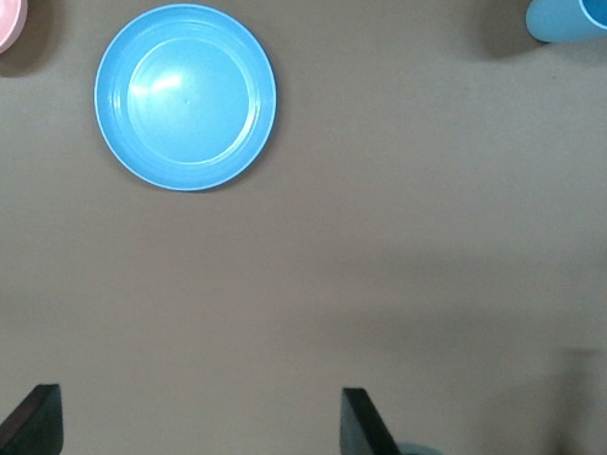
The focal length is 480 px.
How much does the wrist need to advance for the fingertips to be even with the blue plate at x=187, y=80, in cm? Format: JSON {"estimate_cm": 38.9}
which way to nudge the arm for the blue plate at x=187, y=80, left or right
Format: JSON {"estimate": "left"}
